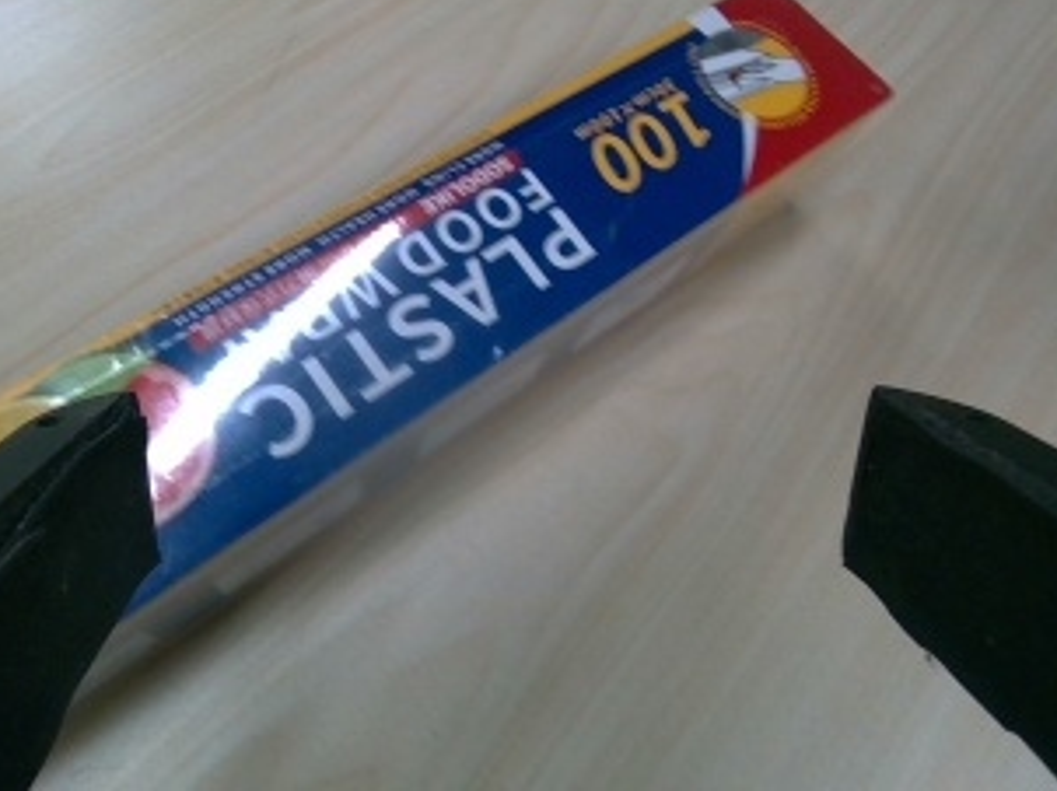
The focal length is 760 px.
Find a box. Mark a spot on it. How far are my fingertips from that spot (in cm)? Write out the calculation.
Where the fingertips would meet: pixel (488, 421), depth ≈ 11.4 cm
Box: pixel (313, 372), depth ≈ 14.9 cm
Forward = object depth − fingertip depth = 14.9 − 11.4 = 3.5 cm
Right of the fingertips ≈ -3.1 cm
Down from the fingertips ≈ -0.7 cm
Straight-line distance = √(forward² + right² + down²) = √(3.5² + (-3.1)² + (-0.7)²) = 4.7 cm
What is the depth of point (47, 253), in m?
0.211
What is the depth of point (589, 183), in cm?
17.6
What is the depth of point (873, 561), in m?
0.089
